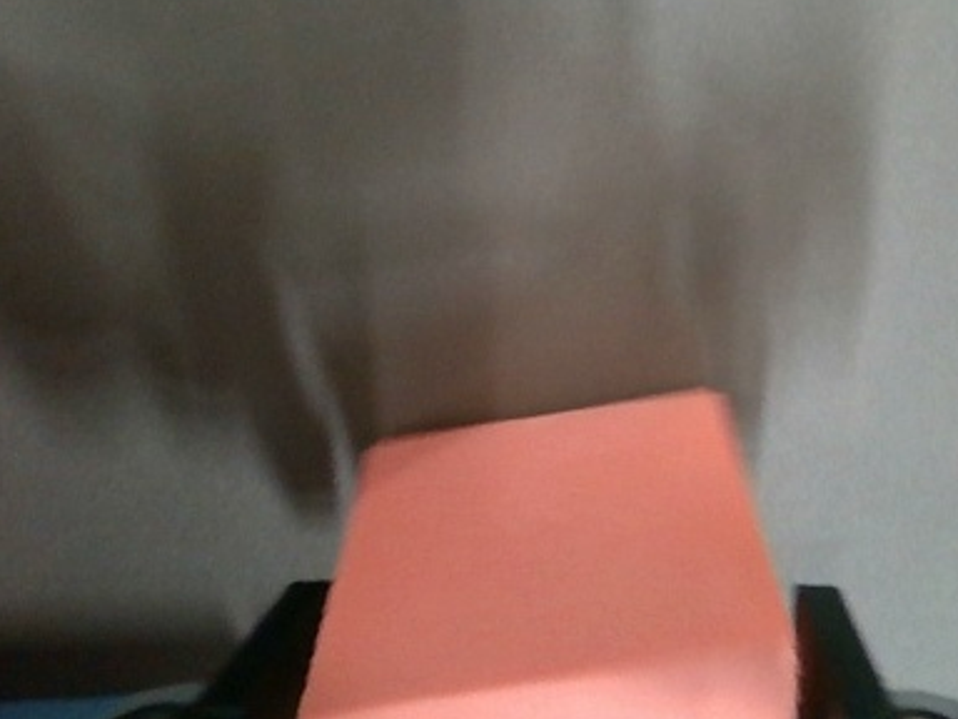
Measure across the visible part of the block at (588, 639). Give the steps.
Real size ≈ 6.1 cm
Endpoints: (314, 651), (793, 631)
Size in the image = sqrt((793 - 314)^2 + (651 - 631)^2) = 479 px
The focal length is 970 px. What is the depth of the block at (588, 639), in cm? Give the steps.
Depth = focal length * real size / size in the image = 970 * 6.1 / 479 = 12.4 cm
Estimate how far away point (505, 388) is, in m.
0.17
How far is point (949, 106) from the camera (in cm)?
15.5
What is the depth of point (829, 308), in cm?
16.7
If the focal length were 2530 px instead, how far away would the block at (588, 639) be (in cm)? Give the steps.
Depth = focal length * real size / size in the image = 2530 * 6.1 / 479 = 32.2 cm
